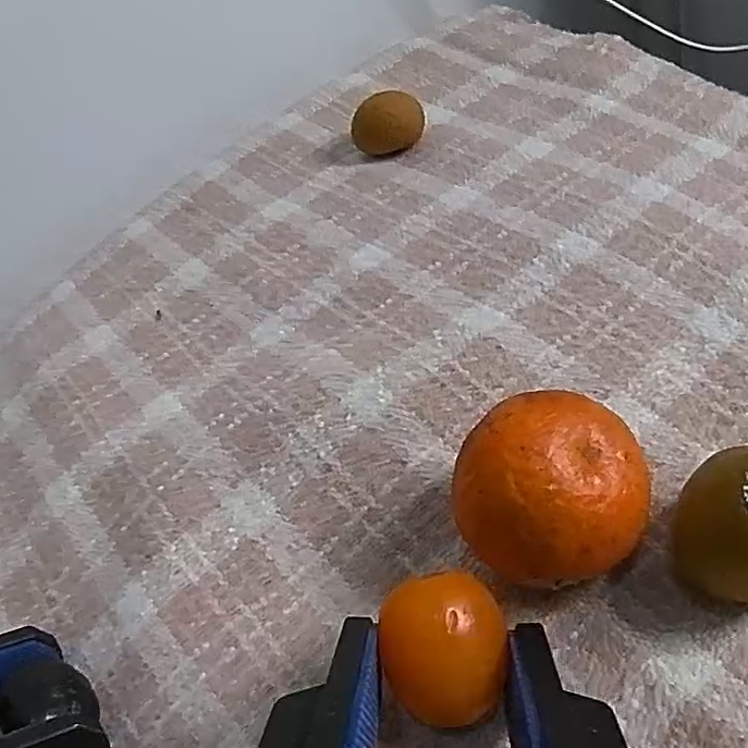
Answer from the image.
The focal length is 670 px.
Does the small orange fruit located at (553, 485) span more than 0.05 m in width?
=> No
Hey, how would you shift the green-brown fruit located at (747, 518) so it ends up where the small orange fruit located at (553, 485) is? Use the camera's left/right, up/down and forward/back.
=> 0.035 m left; 0.006 m up; 0.005 m forward
